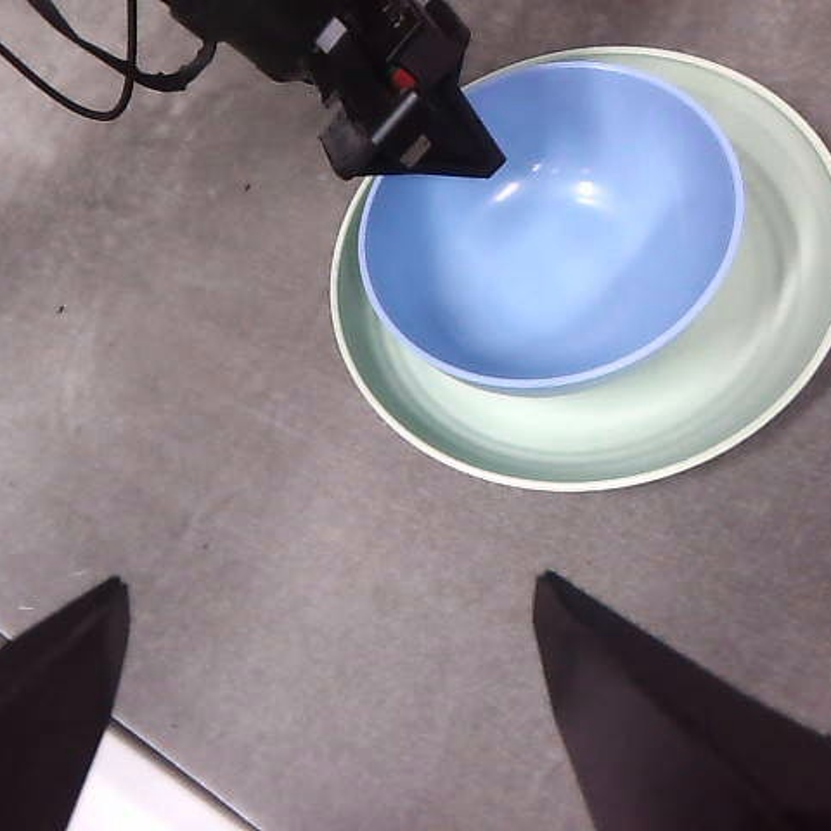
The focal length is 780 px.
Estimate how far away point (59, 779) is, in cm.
9.8
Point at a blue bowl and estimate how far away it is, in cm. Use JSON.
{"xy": [542, 276], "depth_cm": 34.2}
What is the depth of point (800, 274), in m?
0.298
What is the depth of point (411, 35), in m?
0.261
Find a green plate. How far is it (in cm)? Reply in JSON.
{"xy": [669, 414], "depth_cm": 30.2}
